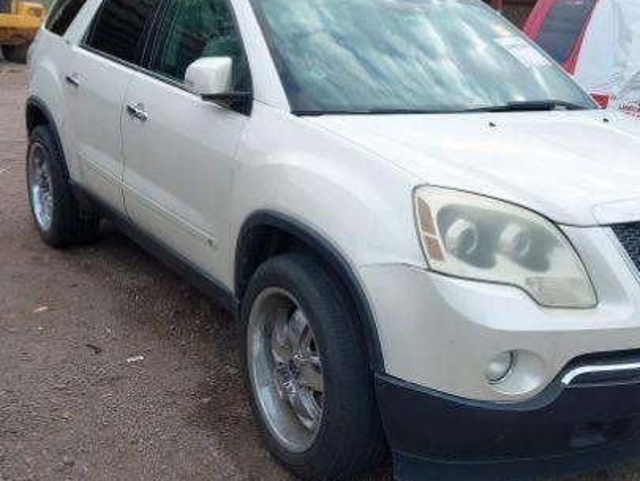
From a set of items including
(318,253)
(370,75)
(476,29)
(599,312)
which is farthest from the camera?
(476,29)

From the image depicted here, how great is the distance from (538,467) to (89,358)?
237 cm

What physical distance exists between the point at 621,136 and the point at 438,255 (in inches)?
50.3

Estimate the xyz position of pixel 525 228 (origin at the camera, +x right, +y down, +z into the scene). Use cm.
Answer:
(61, -4, 241)

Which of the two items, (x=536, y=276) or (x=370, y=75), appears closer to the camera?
(x=536, y=276)

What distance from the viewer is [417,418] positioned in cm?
242

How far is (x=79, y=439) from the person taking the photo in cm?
331

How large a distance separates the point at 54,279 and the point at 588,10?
431cm

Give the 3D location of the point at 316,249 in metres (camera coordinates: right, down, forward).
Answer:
(-0.01, 0.03, 2.72)

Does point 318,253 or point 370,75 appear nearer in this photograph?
point 318,253

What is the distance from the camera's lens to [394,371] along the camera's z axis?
8.03 ft

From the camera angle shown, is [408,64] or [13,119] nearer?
[408,64]

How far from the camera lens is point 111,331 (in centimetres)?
437

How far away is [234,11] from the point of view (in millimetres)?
3549

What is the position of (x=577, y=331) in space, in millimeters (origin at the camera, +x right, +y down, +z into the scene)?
(738, 260, 2302)

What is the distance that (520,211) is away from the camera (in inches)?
95.5

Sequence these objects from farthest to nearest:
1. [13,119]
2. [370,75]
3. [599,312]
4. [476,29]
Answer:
1. [13,119]
2. [476,29]
3. [370,75]
4. [599,312]

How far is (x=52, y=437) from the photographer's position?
331cm

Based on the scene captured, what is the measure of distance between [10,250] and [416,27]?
10.7 feet

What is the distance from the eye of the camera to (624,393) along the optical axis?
2354mm

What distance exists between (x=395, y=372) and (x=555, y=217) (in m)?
0.66

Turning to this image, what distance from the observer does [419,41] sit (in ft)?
12.1

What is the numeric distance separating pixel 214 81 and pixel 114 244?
9.28ft
